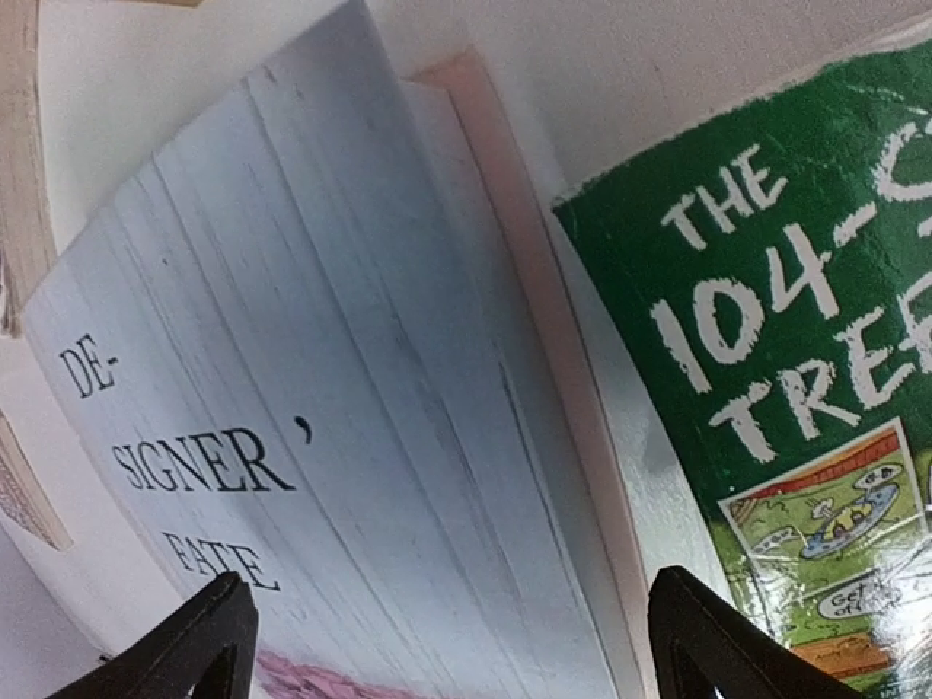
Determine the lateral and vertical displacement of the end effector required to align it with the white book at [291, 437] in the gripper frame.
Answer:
left 28 mm and up 37 mm
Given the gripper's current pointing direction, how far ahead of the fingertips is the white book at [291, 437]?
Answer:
about 9 mm
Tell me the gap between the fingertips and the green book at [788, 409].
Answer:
about 74 mm
